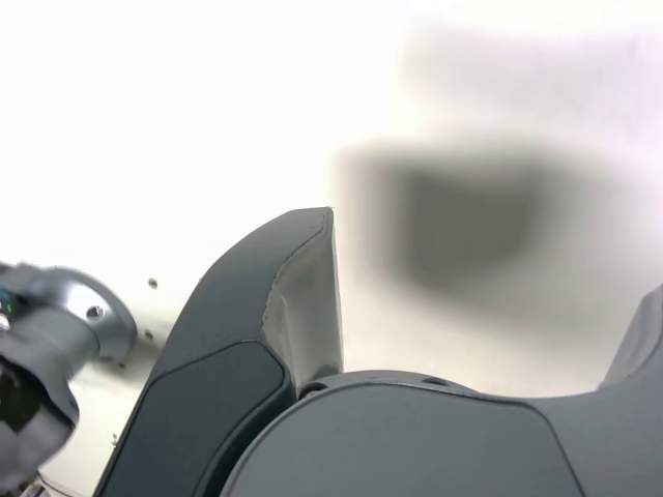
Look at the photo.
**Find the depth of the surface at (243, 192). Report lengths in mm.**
261

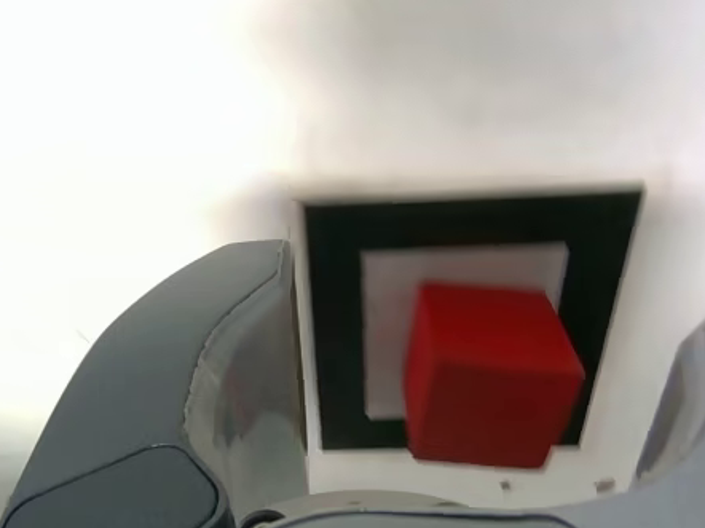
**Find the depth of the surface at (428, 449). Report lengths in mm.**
183

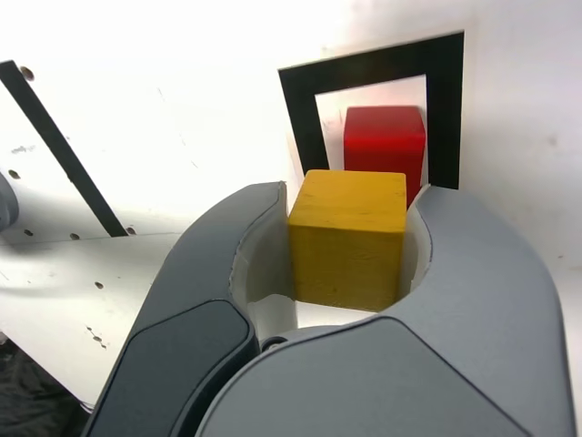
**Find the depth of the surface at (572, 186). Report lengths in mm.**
212

